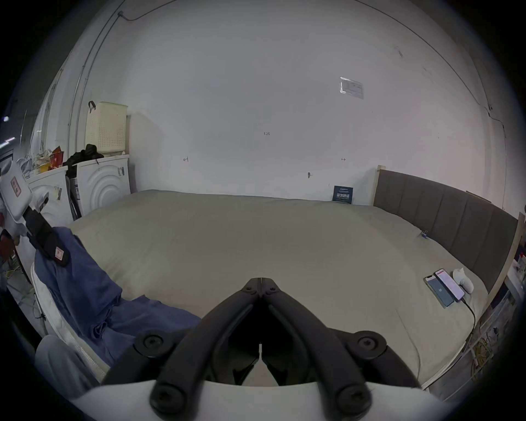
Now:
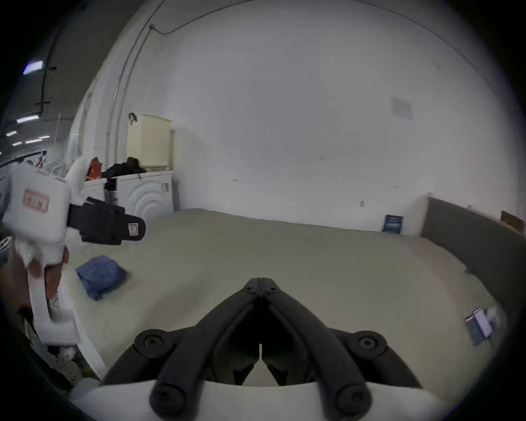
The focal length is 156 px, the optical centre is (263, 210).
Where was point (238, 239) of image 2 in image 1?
[187, 211]
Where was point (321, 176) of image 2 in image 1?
[268, 150]
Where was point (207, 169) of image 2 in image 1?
[160, 150]
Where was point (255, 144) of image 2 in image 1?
[205, 123]
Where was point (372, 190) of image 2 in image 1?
[320, 162]
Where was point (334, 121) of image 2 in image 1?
[282, 98]
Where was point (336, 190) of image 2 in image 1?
[284, 163]
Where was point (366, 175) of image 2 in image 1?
[313, 148]
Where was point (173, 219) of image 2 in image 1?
[130, 202]
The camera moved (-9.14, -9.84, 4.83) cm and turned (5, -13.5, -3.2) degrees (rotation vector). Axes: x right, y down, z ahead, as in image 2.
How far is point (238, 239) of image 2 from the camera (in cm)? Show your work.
Same point in image 1: (187, 211)
Lens distortion: too large to triangulate
Depth by eye ≈ 81.9 cm
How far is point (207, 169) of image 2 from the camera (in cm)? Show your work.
Same point in image 1: (160, 150)
Lens distortion: too large to triangulate
Depth by eye ≈ 124.0 cm
